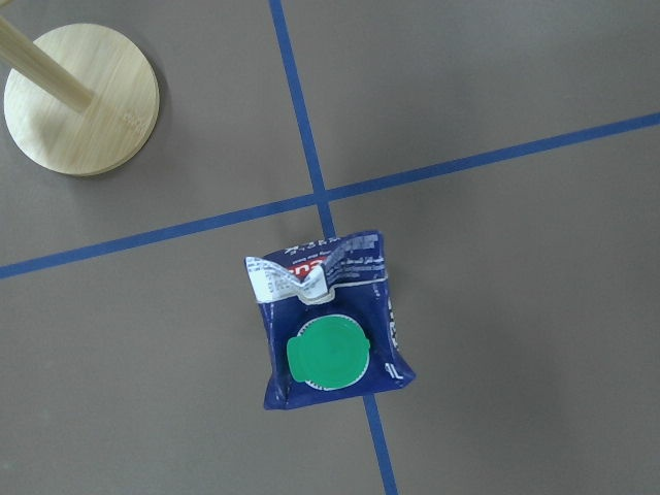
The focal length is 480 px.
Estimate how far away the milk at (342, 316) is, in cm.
21.0
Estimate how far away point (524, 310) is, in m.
0.399
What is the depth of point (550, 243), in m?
0.402
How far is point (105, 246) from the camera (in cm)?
40.0
